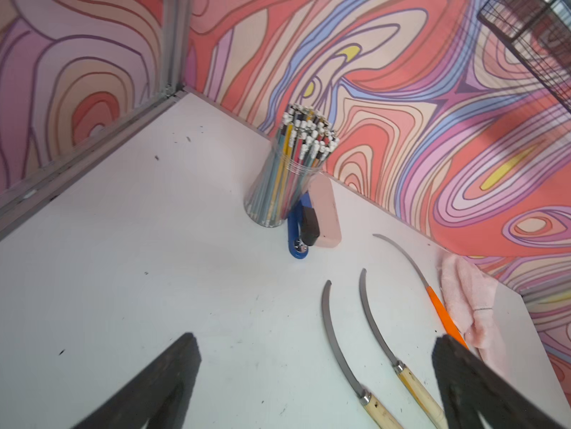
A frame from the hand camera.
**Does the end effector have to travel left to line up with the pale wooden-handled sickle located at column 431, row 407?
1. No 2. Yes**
1

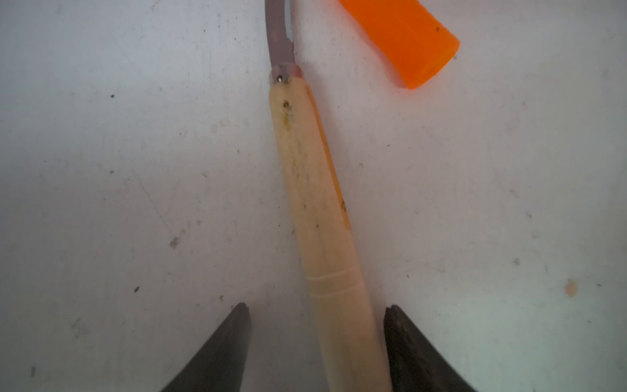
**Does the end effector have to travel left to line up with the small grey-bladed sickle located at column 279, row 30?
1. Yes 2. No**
1

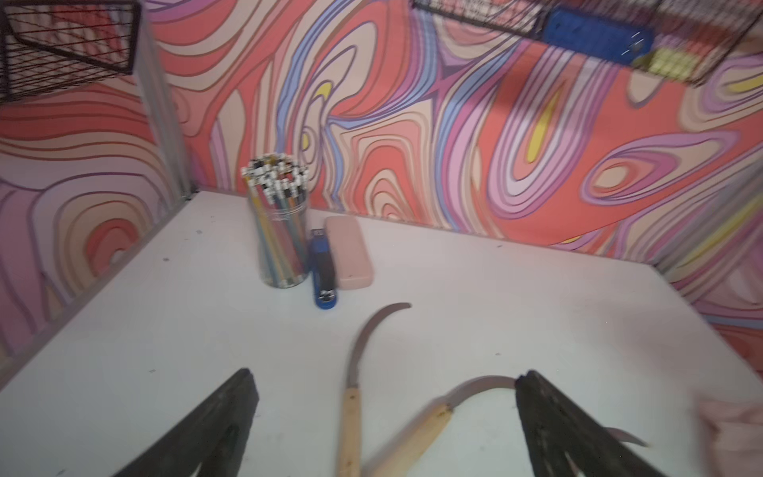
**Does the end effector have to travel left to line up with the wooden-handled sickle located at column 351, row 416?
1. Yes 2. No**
1

